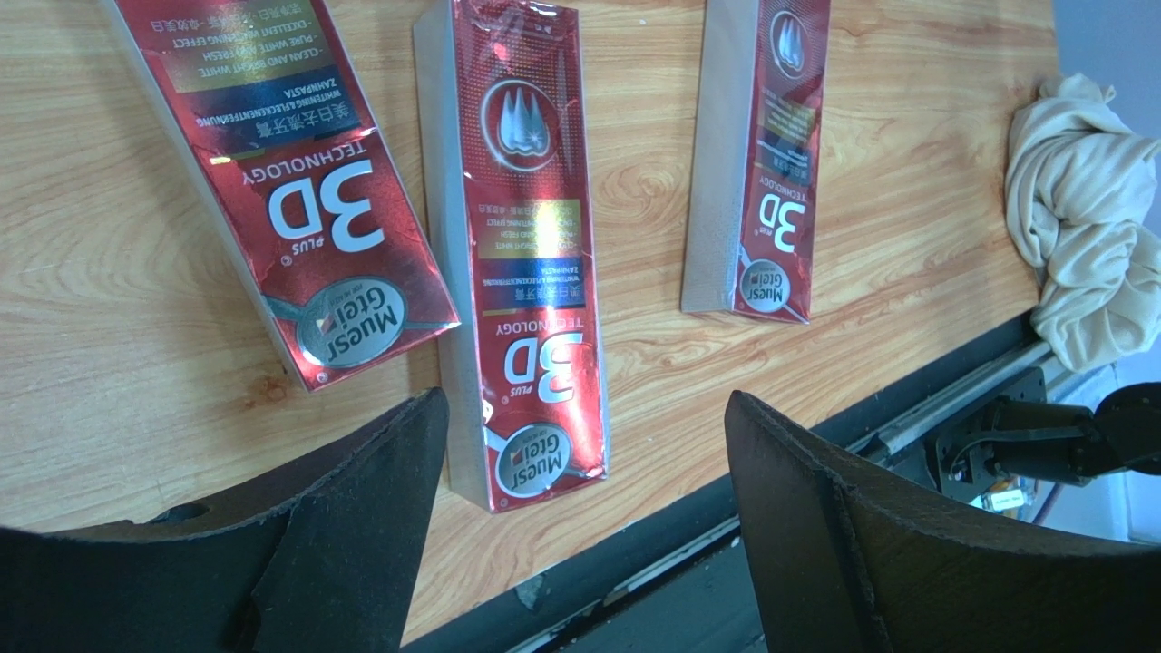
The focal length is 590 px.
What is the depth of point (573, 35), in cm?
23.5
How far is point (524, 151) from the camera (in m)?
0.226
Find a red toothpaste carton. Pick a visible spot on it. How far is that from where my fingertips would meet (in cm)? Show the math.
Where the fingertips would meet: pixel (585, 407), depth: about 14.9 cm
Red toothpaste carton: pixel (251, 84), depth: about 17.7 cm
Ahead = object depth - fingertip depth = 17.7 - 14.9 = 2.8 cm
Right of the fingertips: about -10.1 cm
Down from the fingertips: about -9.4 cm
Distance = sqrt(ahead^2 + right^2 + down^2) = sqrt(2.8^2 + (-10.1)^2 + (-9.4)^2) = 14.1 cm
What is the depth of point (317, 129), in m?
0.187
